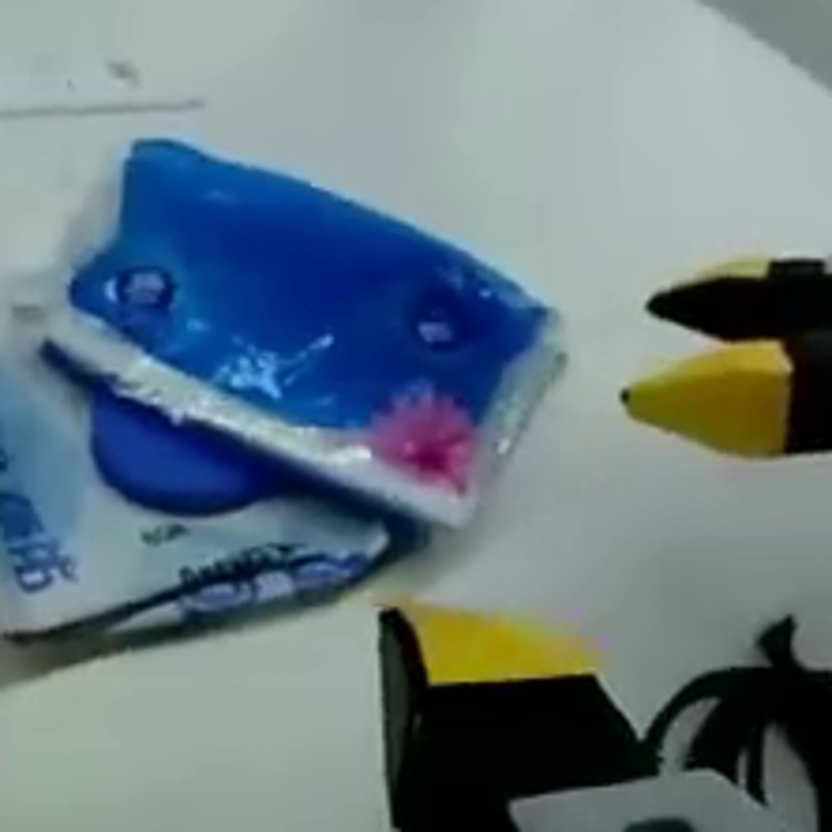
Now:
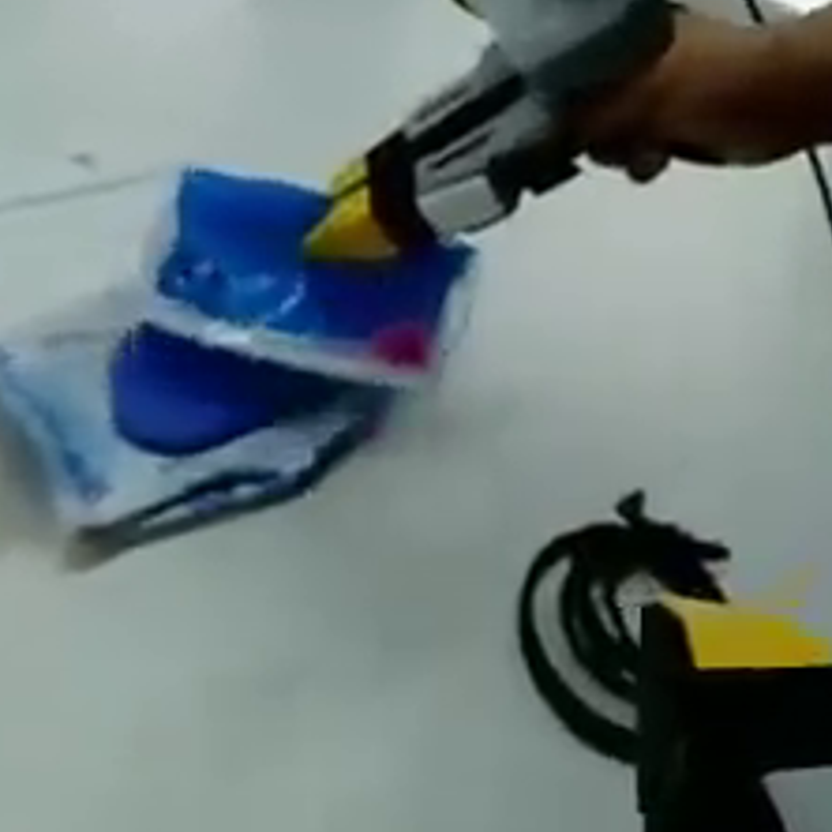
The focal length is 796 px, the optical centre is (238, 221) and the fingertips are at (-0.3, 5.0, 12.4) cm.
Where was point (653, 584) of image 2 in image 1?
[785, 744]
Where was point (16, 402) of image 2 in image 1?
out of view
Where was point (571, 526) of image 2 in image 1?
[719, 663]
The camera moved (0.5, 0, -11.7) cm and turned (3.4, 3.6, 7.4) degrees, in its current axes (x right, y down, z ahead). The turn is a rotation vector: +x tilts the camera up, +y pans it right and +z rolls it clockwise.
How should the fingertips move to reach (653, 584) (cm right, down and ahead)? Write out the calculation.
In image 1: (785, 744)
Lens distortion: too large to triangulate
Estimated depth: about 26.7 cm
Right of the camera: about 16.9 cm
Down from the camera: about 14.8 cm
From the fingertips = (right, down, depth) - fingertips = (16.9, 14.8, 26.7) - (-0.3, 5.0, 12.4) = (17.2, 9.8, 14.3) cm
Between the fingers? no
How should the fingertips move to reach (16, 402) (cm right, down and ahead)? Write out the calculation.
In image 1: out of view, so can't triangulate
Estimated depth: about 30.4 cm
Right of the camera: about -8.9 cm
Down from the camera: about 7.3 cm
From the fingertips = (right, down, depth) - fingertips = (-8.9, 7.3, 30.4) - (-0.3, 5.0, 12.4) = (-8.6, 2.3, 18.0) cm
Between the fingers? no
